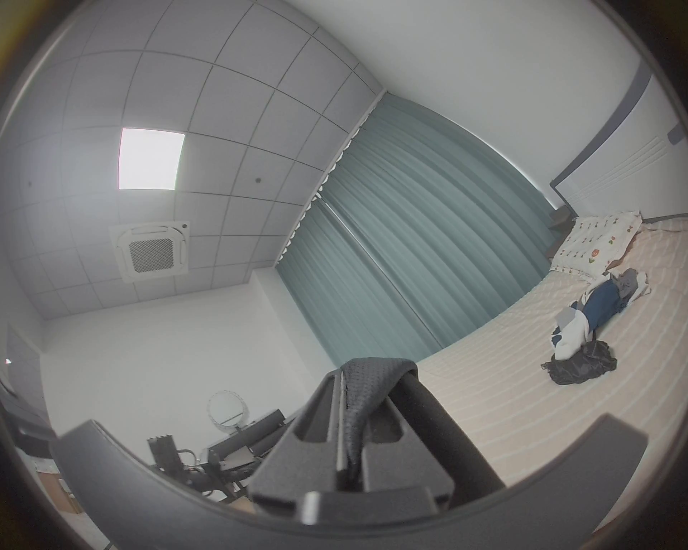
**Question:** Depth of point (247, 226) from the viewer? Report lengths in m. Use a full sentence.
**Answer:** Point (247, 226) appears at a camera distance of 2.33 metres.

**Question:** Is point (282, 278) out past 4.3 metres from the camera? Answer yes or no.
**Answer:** no

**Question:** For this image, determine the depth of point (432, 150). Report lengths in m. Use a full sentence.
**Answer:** By my estimate, point (432, 150) is 1.57 metres from the camera.

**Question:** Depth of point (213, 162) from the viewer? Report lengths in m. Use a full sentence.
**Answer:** The z-distance from the camera to point (213, 162) is 1.42 metres.

